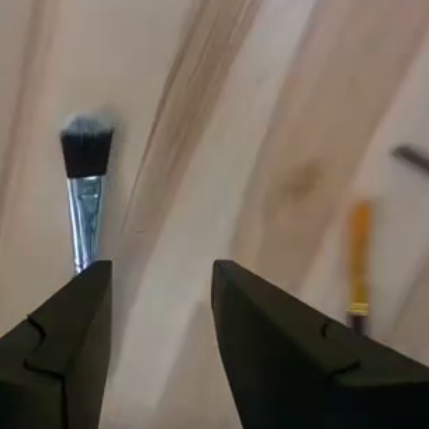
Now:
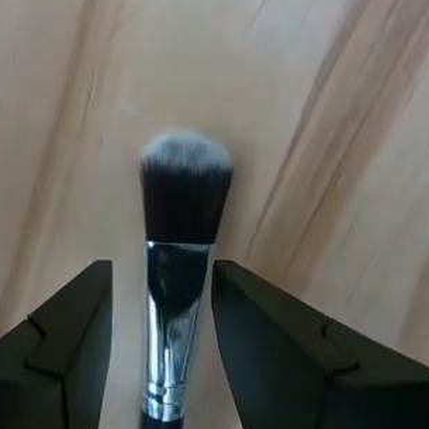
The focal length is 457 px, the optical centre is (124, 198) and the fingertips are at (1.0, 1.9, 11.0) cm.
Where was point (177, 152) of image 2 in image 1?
[78, 126]
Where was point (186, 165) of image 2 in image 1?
[82, 133]
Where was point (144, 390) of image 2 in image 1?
[72, 262]
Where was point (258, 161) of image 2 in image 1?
[131, 123]
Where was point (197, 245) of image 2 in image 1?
[95, 176]
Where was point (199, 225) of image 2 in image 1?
[96, 166]
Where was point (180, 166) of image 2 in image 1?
[79, 134]
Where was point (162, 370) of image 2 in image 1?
[80, 254]
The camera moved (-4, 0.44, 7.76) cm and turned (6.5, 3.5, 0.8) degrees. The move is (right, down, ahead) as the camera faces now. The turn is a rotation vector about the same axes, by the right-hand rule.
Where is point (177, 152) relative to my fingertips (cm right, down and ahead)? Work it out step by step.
Match in image 1: (78, 126)
Lens distortion: small
Corrected for the turn = (78, 126) rotated by (-6.5, -3.5, -0.8) degrees = (50, 179)
Disparity in x = 50 − 177 = -127 px
Pixels from centre = 50 − 124 = -74 px
Depth = (focal length × move right − pixels from centre × move ahead) / disparity = (457 × (-4) − (-74) × 7.76) / (-127) = (-1828 − (-574.24)) / (-127) = -1253.76 / (-127) = 9.9 cm
Right of the camera = (x − centre x) × depth / focal length = (177 − 124) × 9.9 / 457 = 1.1 cm
Down from the camera = (y − centre y) × depth / focal length = (152 − 198) × 9.9 / 457 = -1.0 cm
Offset = (right, down, depth) − fingertips = (1.1, -1.0, 9.9) − (1.0, 1.9, 11.0) = (0.1, -2.9, -1.1) cm
Would closing now pinch that exact spot? no
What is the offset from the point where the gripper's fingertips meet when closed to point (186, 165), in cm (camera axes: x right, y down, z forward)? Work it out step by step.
Match in image 1: (82, 133)
Lens distortion: small
Corrected for the turn = (82, 133) rotated by (-6.5, -3.5, -0.8) degrees = (54, 186)
Disparity in x = 54 − 186 = -132 px
Pixels from centre = 54 − 124 = -70 px
Depth = (focal length × move right − pixels from centre × move ahead) / disparity = (457 × (-4) − (-70) × 7.76) / (-132) = (-1828 − (-543.2)) / (-132) = -1284.8 / (-132) = 9.7 cm
Right of the camera = (x − centre x) × depth / focal length = (186 − 124) × 9.7 / 457 = 1.3 cm
Down from the camera = (y − centre y) × depth / focal length = (165 − 198) × 9.7 / 457 = -0.7 cm
Offset = (right, down, depth) − fingertips = (1.3, -0.7, 9.7) − (1.0, 1.9, 11.0) = (0.3, -2.6, -1.3) cm
Would closing now pinch that exact spot? no
